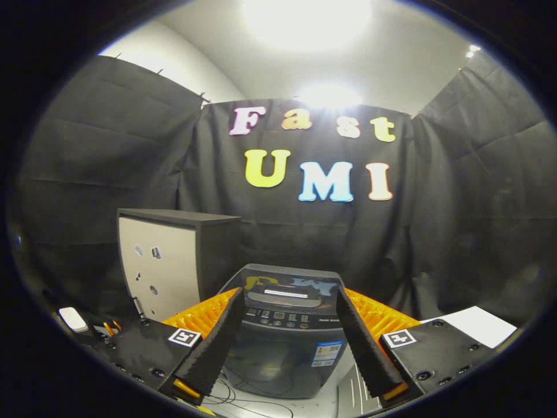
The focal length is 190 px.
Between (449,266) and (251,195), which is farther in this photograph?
(251,195)

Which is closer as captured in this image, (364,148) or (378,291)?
(378,291)

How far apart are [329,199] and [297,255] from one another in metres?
0.466

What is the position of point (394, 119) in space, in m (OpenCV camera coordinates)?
(0.902, -0.851, 1.156)

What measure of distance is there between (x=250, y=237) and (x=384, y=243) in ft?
2.899

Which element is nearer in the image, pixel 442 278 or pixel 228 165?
pixel 442 278

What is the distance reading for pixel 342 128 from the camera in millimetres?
1219

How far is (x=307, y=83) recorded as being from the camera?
2.025 metres

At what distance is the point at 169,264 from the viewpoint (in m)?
0.462

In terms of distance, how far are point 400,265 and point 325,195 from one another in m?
0.729

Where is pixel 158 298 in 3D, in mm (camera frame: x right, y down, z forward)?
(-415, 330, 473)

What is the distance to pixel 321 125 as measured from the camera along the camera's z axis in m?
1.259

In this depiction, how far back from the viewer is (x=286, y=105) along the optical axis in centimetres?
134.6

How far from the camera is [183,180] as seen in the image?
4.192ft

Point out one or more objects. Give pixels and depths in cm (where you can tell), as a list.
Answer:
- washing machine (285, 342)
- boxy cabinet (175, 261): 45.7 cm

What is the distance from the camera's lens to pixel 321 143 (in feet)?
4.058

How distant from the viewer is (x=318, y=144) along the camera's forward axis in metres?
1.240

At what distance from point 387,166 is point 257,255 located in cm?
112.1
